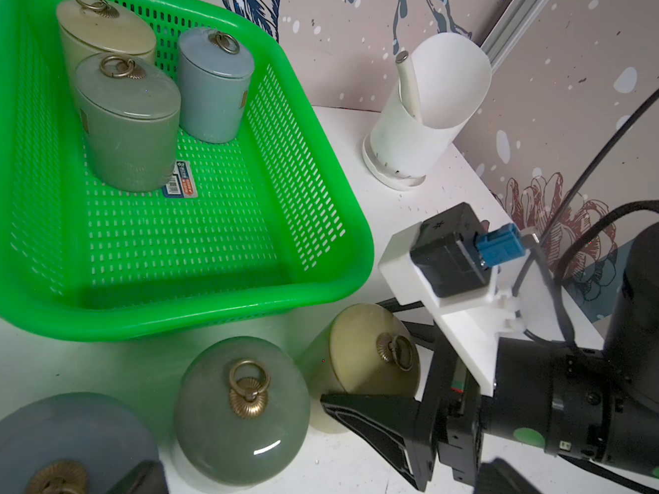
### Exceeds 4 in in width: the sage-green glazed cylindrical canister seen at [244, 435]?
no

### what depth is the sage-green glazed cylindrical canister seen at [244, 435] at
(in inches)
approx. 7.1 in

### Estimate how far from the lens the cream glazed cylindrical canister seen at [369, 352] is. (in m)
approx. 0.240 m

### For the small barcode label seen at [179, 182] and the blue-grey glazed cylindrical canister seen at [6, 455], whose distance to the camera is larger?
the small barcode label

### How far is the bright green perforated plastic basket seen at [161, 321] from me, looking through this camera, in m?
approx. 0.188 m

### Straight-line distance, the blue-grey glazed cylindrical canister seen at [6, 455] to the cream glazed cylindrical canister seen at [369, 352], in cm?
approx. 19.5 cm

